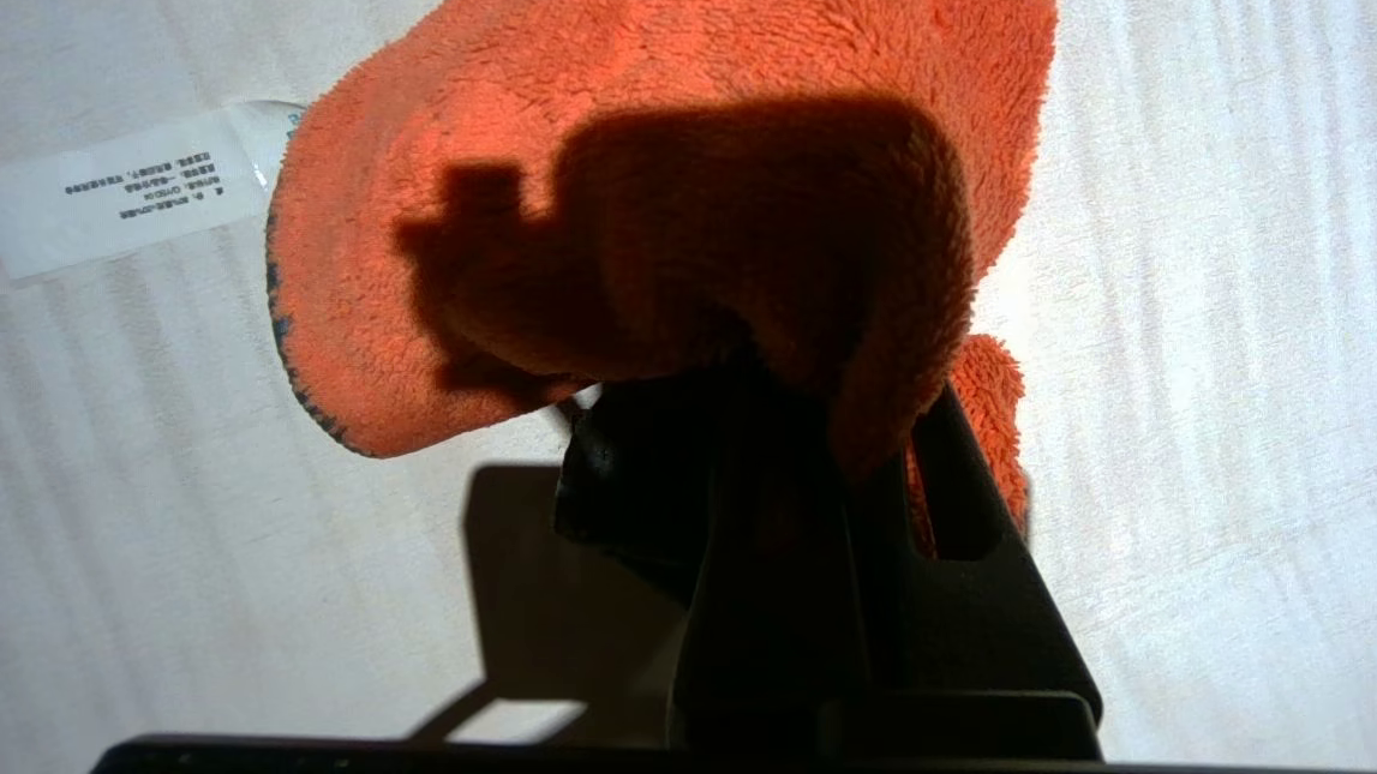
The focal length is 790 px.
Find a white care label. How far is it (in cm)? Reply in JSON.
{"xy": [168, 181], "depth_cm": 14.6}
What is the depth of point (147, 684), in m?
0.15
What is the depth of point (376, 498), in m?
0.16
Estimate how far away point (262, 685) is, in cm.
15.8
